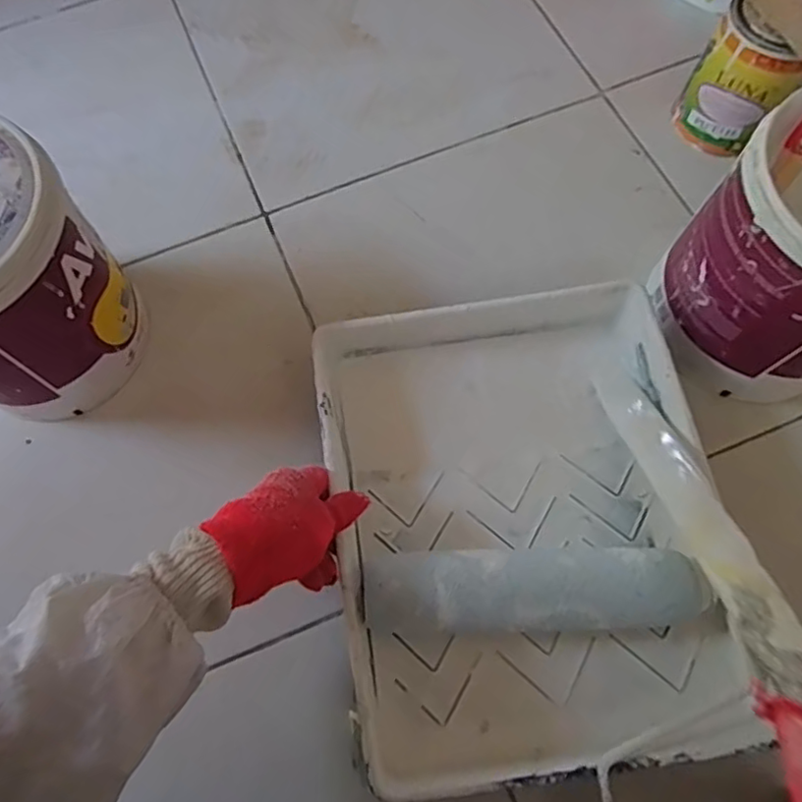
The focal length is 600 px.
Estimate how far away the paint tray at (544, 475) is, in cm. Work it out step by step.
Opposite edges: (495, 299), (564, 779)
Physical span ≈ 38.2 cm
Apparent span = √((564 - 495)² + (779 - 299)²) = 485 px
Depth = focal length × physical span / apparent span = 600 × 38.2 / 485 = 47.3 cm
